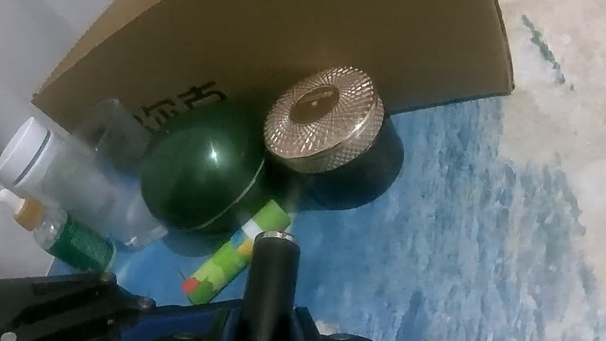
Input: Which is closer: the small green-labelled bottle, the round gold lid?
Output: the round gold lid
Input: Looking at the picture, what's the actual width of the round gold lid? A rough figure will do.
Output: about 5 centimeters
